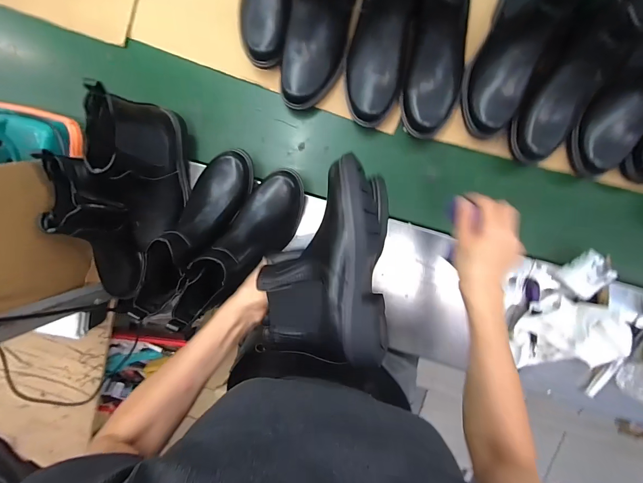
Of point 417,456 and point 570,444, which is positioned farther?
point 570,444

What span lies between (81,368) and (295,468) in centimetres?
73.8

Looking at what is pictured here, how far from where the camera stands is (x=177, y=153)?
0.542 metres

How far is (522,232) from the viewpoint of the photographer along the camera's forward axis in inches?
22.11

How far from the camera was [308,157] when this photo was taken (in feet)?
1.932

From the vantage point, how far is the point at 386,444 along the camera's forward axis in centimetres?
26.1

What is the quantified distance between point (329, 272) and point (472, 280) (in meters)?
0.190

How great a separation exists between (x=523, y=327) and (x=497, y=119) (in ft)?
1.178

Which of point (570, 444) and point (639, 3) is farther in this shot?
point (570, 444)

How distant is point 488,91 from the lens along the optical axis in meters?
0.517

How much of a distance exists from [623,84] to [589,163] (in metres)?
0.123

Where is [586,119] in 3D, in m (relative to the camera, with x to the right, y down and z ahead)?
(0.437, -0.201, 0.519)

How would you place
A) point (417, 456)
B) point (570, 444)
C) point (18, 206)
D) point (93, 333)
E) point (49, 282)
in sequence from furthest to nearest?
point (570, 444), point (93, 333), point (49, 282), point (18, 206), point (417, 456)

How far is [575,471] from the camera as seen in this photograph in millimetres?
1415

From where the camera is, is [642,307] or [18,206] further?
[642,307]

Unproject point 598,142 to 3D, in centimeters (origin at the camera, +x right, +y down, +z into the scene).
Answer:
(45.2, -16.1, 51.3)

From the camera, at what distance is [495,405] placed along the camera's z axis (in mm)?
376

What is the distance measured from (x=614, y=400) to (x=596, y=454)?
1329 mm

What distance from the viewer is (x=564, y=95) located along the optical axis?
0.489 m

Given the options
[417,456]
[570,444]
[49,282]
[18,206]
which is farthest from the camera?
[570,444]

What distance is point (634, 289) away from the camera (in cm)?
54.1

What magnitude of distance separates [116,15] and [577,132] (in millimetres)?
836

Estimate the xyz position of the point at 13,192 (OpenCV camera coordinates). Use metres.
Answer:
(-0.418, -0.066, 0.427)
